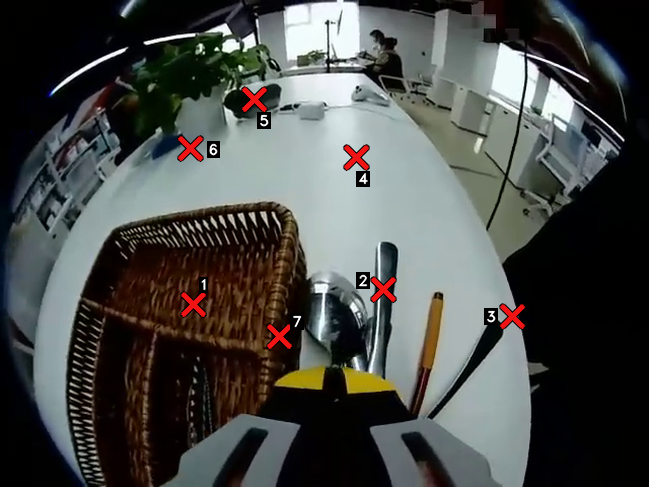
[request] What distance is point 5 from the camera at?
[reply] Roughly 14.8 inches from the viewpoint.
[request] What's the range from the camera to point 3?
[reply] Somewhere near 5.6 inches.
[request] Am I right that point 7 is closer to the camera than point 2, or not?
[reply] yes
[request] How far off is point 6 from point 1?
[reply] Looks like 17.5 inches.
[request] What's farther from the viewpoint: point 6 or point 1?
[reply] Point 6 is farther.
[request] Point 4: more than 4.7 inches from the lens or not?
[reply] yes
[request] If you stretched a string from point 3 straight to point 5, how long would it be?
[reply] roughly 24.5 inches
